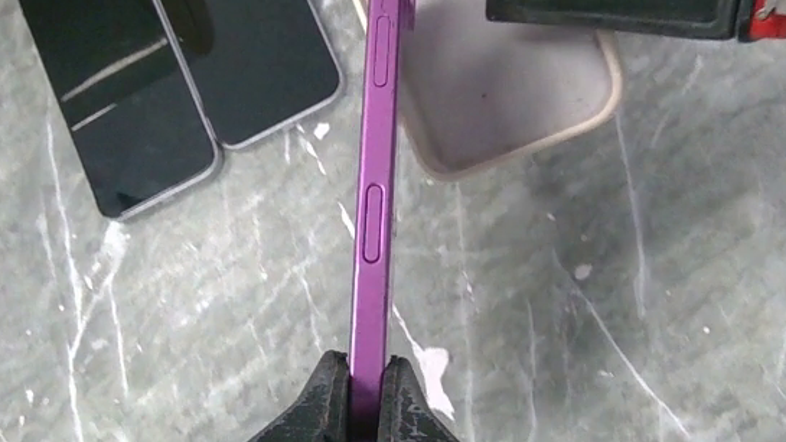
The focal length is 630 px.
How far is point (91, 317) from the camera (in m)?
0.32
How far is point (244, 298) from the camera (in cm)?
30.7
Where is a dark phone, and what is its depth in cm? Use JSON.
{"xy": [139, 133], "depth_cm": 31.4}
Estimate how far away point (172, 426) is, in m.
0.31
